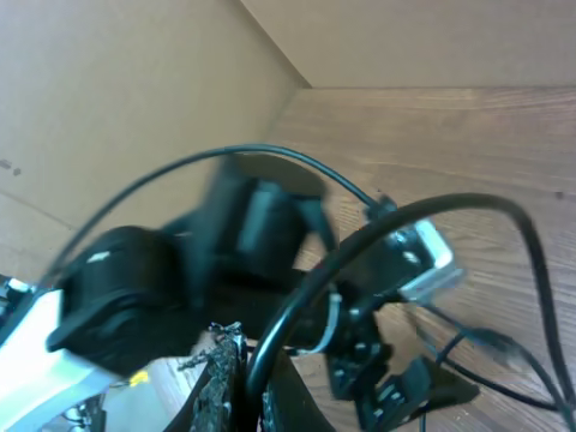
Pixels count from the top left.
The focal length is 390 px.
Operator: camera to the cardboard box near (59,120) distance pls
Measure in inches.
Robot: 28.0
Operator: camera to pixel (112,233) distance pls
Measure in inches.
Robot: 9.6
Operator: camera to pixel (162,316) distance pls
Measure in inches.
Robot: 8.4
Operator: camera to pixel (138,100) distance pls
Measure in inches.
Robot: 31.5
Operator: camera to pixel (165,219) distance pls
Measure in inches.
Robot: 35.5
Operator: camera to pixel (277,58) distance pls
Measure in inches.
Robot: 39.2
